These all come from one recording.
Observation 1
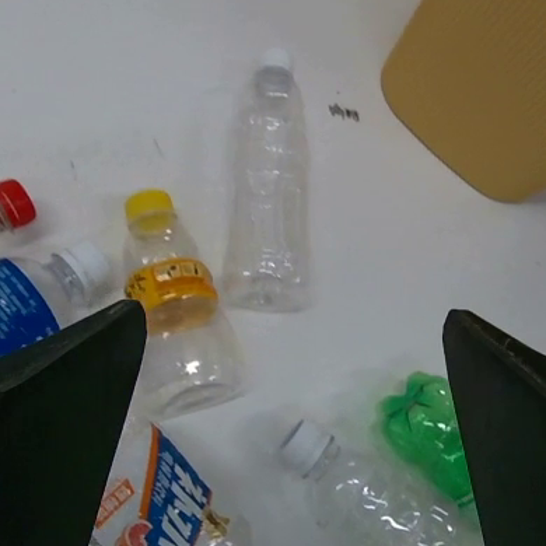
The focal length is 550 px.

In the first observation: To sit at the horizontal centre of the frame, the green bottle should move left.
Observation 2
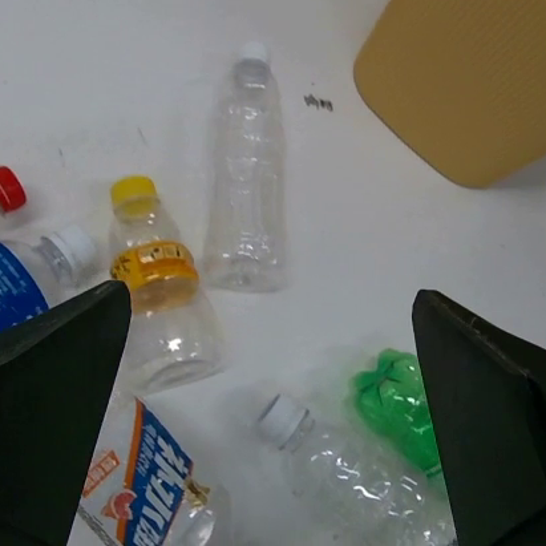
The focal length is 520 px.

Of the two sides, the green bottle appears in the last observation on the right.
